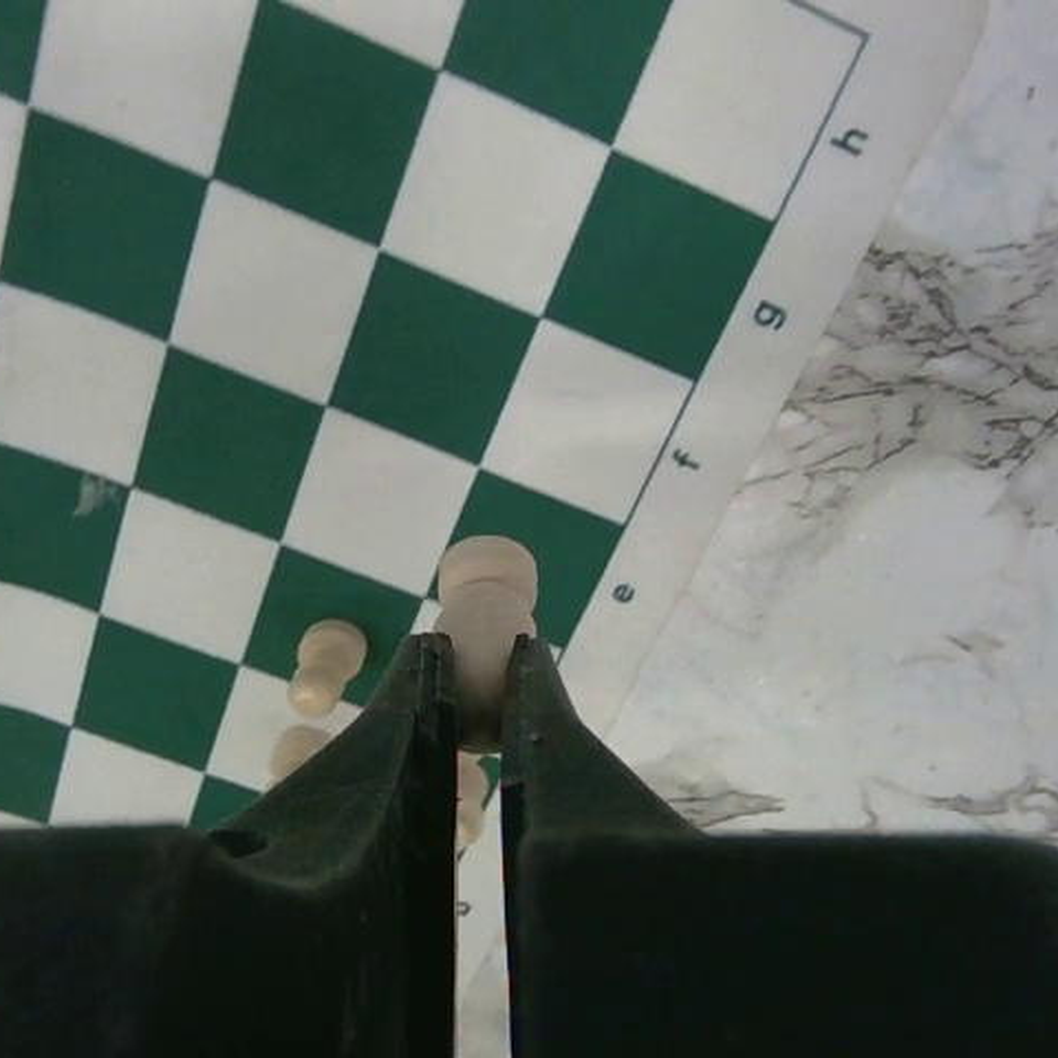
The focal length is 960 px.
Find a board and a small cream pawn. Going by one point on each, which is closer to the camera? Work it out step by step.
Board: at (122, 309), depth ≈ 20.8 cm
Small cream pawn: at (331, 651), depth ≈ 23.1 cm
Depths: 20.8 < 23.1
Closer to the camera: board
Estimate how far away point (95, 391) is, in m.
0.215
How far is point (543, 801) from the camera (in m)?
0.082
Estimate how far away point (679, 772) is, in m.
0.256
